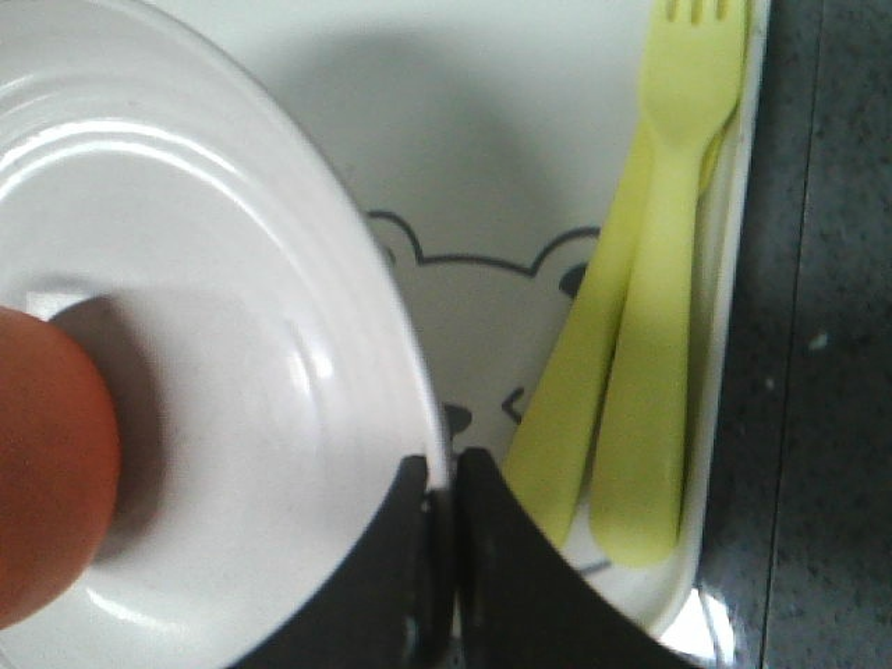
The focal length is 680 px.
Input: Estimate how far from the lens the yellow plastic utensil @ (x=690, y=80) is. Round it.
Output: The yellow plastic utensil @ (x=690, y=80) sits about 0.18 metres away.
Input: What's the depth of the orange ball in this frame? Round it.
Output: Estimated at 0.15 metres.
